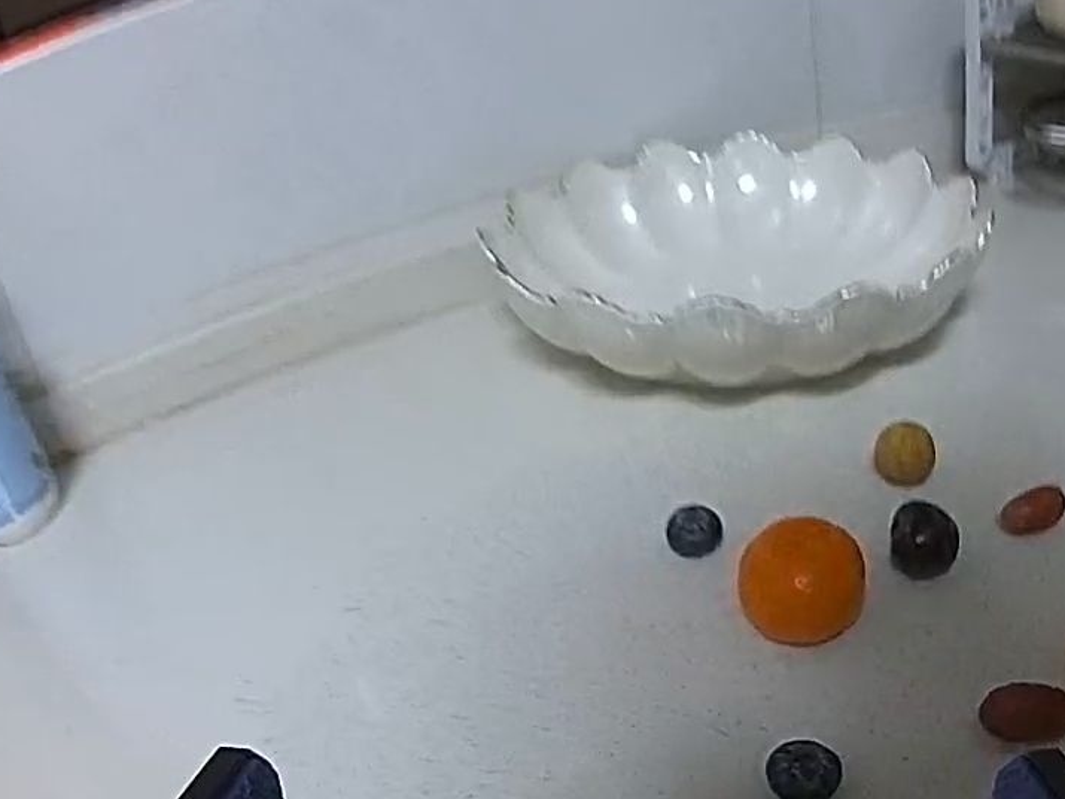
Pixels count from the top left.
What's the camera's distance to the orange at <799, 573>? [inches]

Depth: 12.5 in.

Judging by the image, how wide do you think the orange at <799, 573> is? [inches]

Maybe 1.8 in.

Which one is deeper in the image, the blueberry at <691, 532> or the dark round fruit at <799, 768>?

The blueberry is the more distant one.

Where along the depth axis is the white scalloped bowl at <749, 264>, counting from the camera? [inches]

23.4 in.

